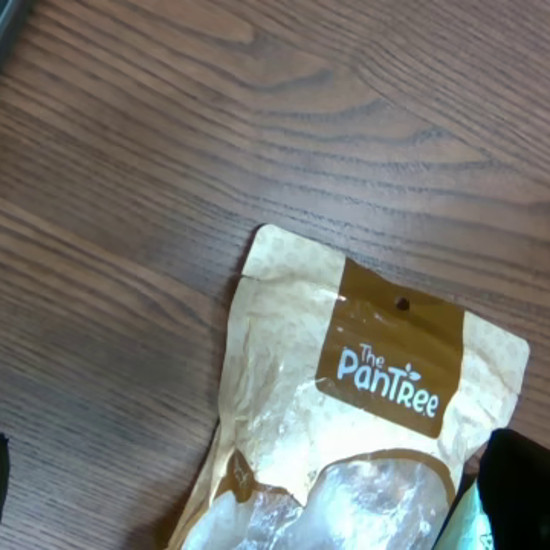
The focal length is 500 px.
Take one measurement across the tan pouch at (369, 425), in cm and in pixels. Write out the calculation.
True span ≈ 12.5 cm
Edge pixels: (221, 386), (472, 452)
Apparent span = √((472 - 221)² + (452 - 386)²) = 260 px
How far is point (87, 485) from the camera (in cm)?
23.9
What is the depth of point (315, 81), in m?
0.233
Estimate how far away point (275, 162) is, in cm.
23.4
